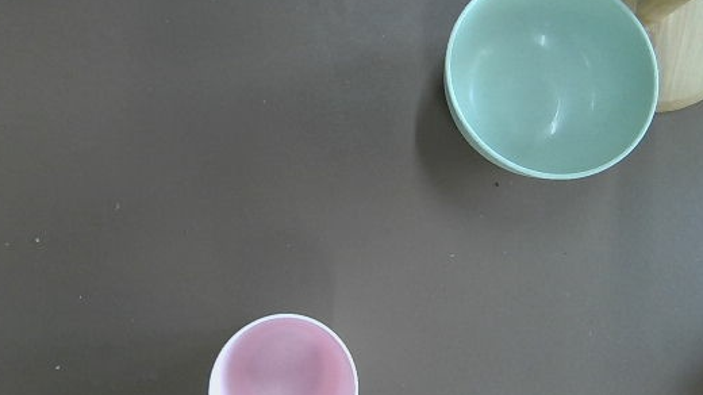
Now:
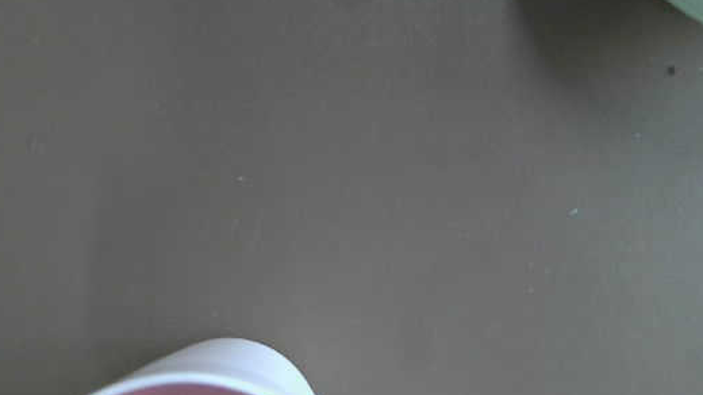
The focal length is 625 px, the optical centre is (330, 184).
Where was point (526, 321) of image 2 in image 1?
[431, 311]
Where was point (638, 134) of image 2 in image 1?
[482, 216]
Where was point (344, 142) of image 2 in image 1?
[338, 225]
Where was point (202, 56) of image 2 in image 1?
[267, 186]
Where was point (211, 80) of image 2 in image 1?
[272, 197]
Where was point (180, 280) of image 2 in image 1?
[260, 296]
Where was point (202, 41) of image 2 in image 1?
[267, 178]
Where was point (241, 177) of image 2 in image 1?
[288, 244]
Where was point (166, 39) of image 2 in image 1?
[250, 178]
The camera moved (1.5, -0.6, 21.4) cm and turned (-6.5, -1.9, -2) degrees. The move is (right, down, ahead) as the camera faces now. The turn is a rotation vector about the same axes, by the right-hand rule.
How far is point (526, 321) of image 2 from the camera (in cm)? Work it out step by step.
In image 1: (431, 311)
Lens distortion: small
Corrected for the turn = (431, 311) rotated by (6.5, 1.9, 2) degrees = (447, 243)
Disparity in x = 447 - 526 = -79 px
Pixels from centre = 447 - 330 = 117 px
Depth = (focal length × move right - pixels from centre × move ahead) / disparity = (625 × 1.5 - 117 × 21.4) / (-79) = (937.5 - 2503.8) / (-79) = -1566.3 / (-79) = 19.8 cm
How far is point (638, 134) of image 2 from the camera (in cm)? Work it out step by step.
In image 1: (482, 216)
Lens distortion: small
Corrected for the turn = (482, 216) rotated by (6.5, 1.9, 2) degrees = (504, 151)
Disparity in x = 504 - 638 = -134 px
Pixels from centre = 504 - 330 = 174 px
Depth = (focal length × move right - pixels from centre × move ahead) / disparity = (625 × 1.5 - 174 × 21.4) / (-134) = (937.5 - 3723.6) / (-134) = -2786.1 / (-134) = 20.8 cm
